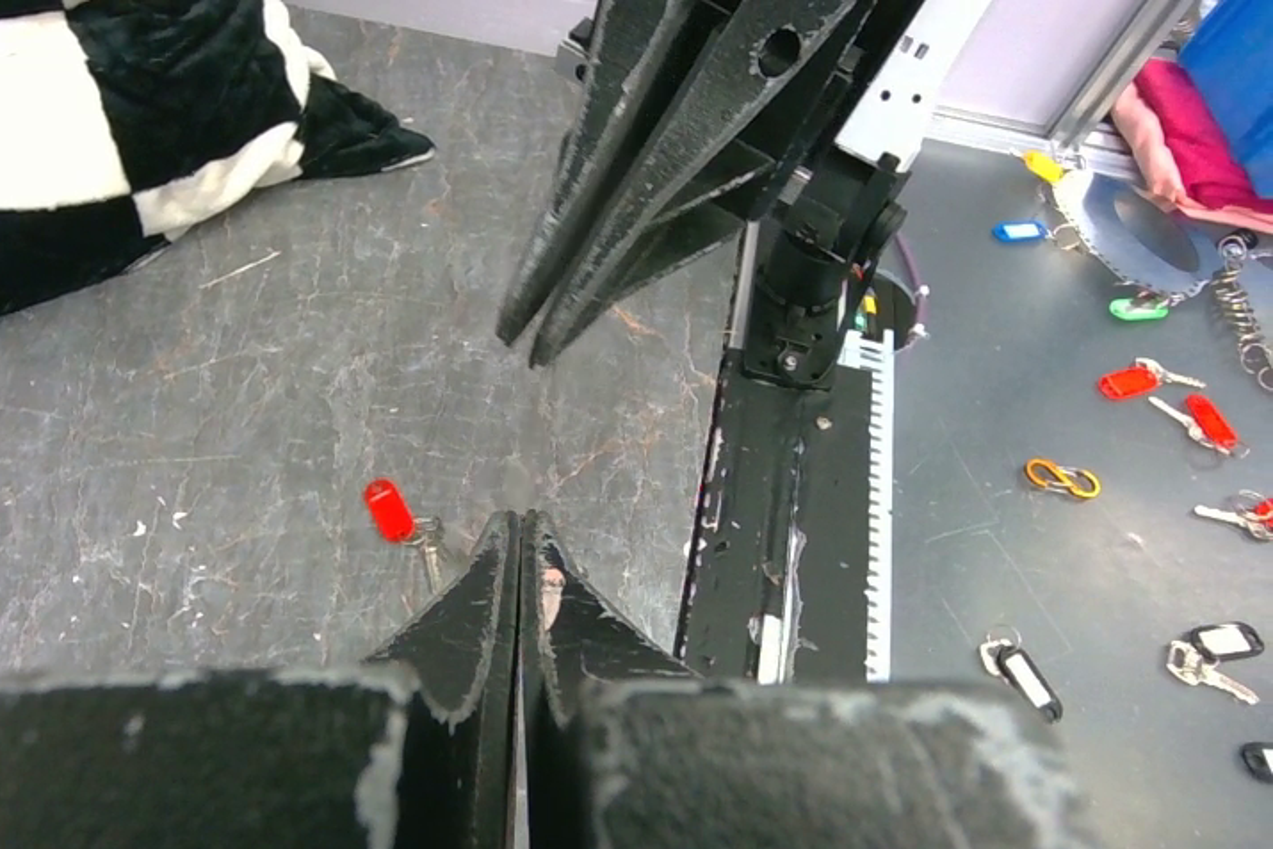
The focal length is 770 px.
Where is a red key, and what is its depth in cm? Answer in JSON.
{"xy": [383, 499], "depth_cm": 51.2}
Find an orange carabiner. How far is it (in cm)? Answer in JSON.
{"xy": [1060, 479], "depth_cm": 54.9}
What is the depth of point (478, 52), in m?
0.799
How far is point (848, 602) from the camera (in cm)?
49.2
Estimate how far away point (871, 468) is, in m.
0.549
